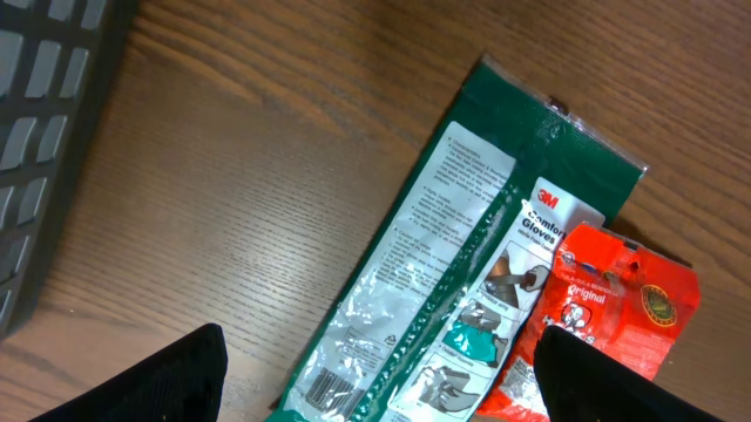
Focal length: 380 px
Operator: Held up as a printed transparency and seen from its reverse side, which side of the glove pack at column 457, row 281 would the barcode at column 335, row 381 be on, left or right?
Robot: right
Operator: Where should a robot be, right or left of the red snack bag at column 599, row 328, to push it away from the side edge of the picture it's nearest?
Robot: right
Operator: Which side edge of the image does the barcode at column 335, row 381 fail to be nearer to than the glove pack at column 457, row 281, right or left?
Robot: right
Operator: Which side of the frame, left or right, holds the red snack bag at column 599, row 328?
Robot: right
